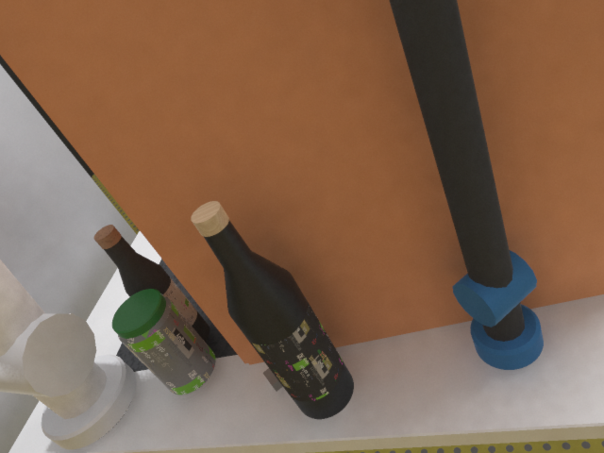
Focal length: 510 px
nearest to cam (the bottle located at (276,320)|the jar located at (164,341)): The bottle.
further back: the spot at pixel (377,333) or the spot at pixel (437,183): The spot at pixel (377,333).
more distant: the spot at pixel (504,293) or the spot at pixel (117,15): The spot at pixel (504,293).
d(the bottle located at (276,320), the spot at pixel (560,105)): 13 inches.
